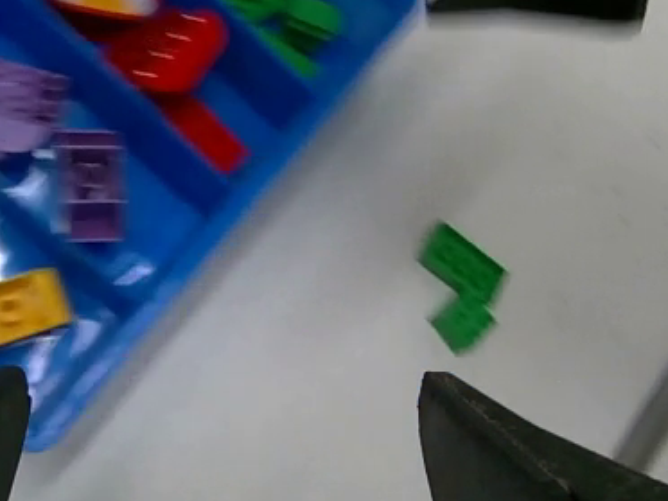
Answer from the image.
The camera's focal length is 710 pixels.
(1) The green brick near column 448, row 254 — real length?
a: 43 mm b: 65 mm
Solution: b
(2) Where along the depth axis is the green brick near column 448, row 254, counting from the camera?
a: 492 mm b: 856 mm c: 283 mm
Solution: a
